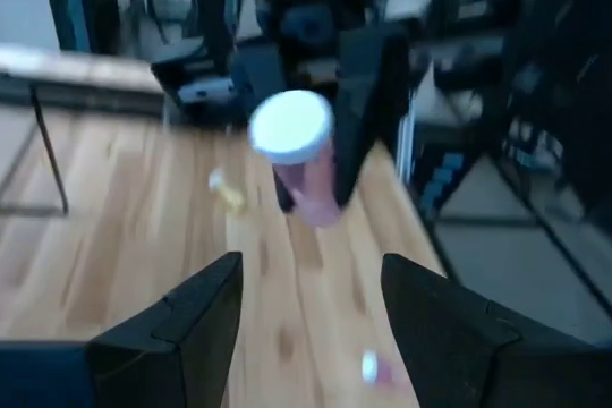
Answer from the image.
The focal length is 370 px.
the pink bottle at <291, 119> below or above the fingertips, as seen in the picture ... above
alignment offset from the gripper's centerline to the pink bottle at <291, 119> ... left by 8 mm and up by 36 mm
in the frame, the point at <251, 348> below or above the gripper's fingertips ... below
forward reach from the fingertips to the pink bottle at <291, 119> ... 69 mm
